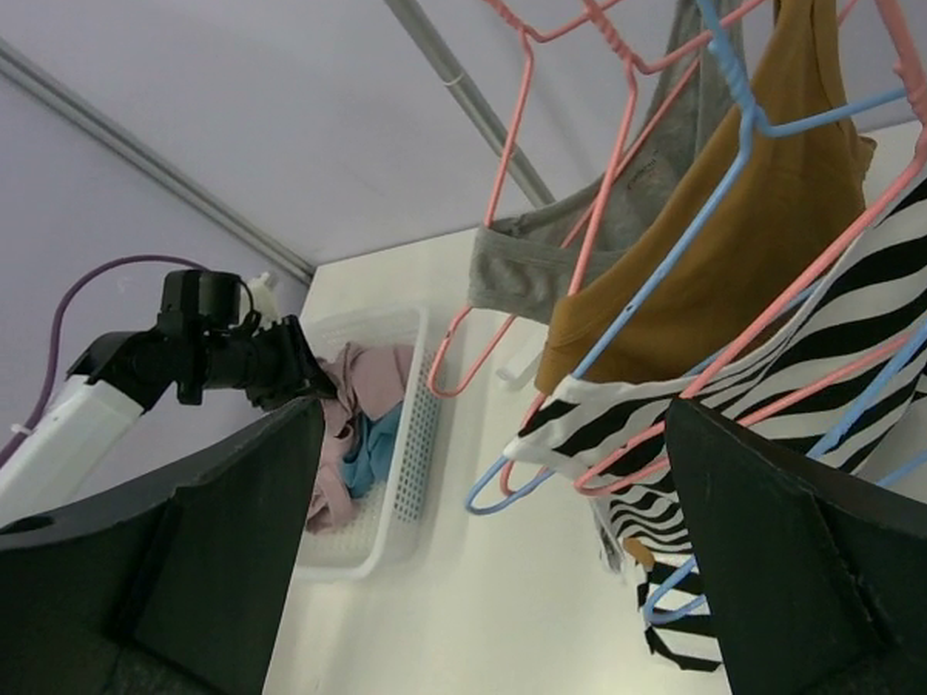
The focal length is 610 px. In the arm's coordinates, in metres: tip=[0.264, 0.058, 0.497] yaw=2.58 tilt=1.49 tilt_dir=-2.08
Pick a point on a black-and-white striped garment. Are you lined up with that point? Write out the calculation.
Black-and-white striped garment: pixel (923, 248)
Going straight down, the gripper lands at: (800, 644)
Gap right in the image ≈ 0.135 m
Gap up in the image ≈ 0.127 m
Image right, in the arm's axes = (cos(yaw), sin(yaw)) = (cos(2.58), sin(2.58)) = (-0.846, 0.533)
Image up, in the arm's axes = (-sin(yaw), cos(yaw)) = (-0.533, -0.846)
Move = gap right · image right + gap up · image up = 0.135 · (-0.846, 0.533) + 0.127 · (-0.533, -0.846) = (-0.182, -0.035) m
Goal = tip + move = (0.264, 0.058) + (-0.182, -0.035) = (0.082, 0.023) m
Distance to move = √((-0.182)² + (-0.035)²) = 0.185 m
Lined up (within 0.02 m)? 0.185 ≥ 0.02, so no
